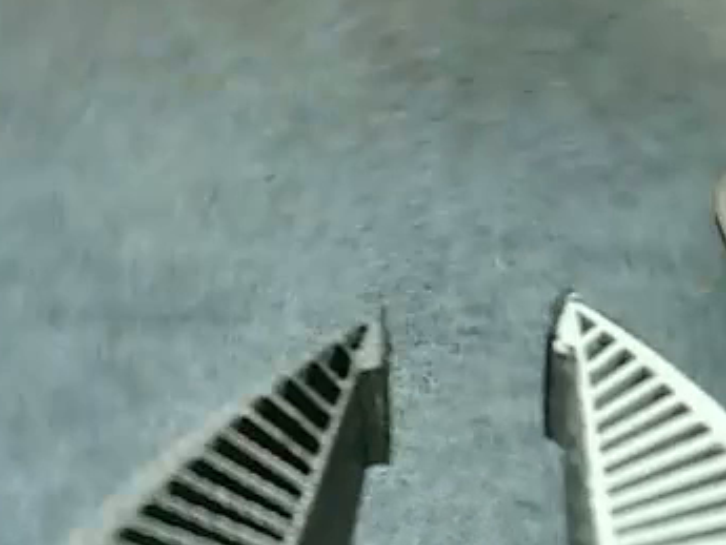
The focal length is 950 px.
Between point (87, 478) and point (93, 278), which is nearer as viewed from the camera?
point (87, 478)

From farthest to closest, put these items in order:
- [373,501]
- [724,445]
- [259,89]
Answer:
1. [259,89]
2. [373,501]
3. [724,445]

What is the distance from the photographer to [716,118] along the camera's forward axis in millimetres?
315

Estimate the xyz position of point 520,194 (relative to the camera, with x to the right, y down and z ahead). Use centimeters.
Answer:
(5.3, -2.6, 31.4)

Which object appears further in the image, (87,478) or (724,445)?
(87,478)

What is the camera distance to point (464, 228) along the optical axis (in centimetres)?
31.3

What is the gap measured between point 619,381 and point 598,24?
25.8 centimetres

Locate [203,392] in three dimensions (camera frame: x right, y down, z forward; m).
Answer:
(-0.049, 0.037, 0.304)

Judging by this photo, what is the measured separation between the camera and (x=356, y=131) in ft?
1.10

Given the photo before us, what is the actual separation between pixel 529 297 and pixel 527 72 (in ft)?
0.29

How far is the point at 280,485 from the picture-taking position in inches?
4.05

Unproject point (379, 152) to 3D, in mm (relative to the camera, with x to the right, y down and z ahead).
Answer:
(6, -42, 331)

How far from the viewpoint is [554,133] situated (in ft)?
1.06

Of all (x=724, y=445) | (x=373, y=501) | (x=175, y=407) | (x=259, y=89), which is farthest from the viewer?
(x=259, y=89)

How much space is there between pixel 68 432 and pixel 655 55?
0.765 ft

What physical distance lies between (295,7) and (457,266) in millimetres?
130

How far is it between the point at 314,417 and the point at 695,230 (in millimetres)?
216

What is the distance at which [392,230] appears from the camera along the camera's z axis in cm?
31.7

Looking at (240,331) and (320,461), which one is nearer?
(320,461)

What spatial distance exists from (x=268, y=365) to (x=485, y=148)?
10.3 centimetres

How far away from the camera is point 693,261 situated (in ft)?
0.96

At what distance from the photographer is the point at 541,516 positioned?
0.27 m

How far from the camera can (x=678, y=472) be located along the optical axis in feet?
0.32
